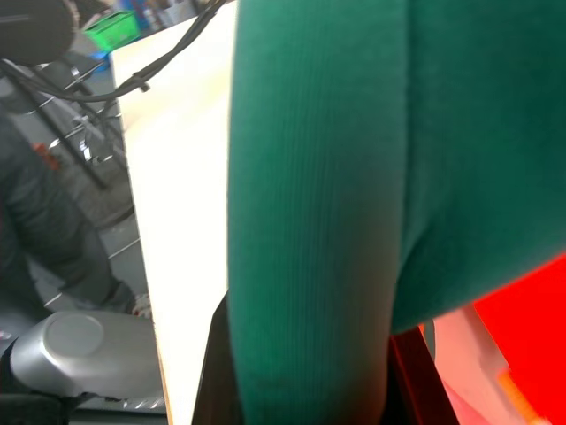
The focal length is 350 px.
> I want the one farther from the camera, the spot at (426, 363) or the spot at (107, 336). Return JSON.
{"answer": "spot at (107, 336)"}
> Tell me if the spot at (83, 380) is beyond 0.2 m from the camera. Return JSON.
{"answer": true}
> Camera-to-spot at (452, 268) range (meters)? Return JSON.
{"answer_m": 0.065}
> Which is more close to camera, the spot at (45, 329) or the spot at (302, 121)? Return JSON.
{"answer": "spot at (302, 121)"}
> Please report the distance between the lens and the spot at (277, 128). Measure in meters. Return JSON.
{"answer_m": 0.049}
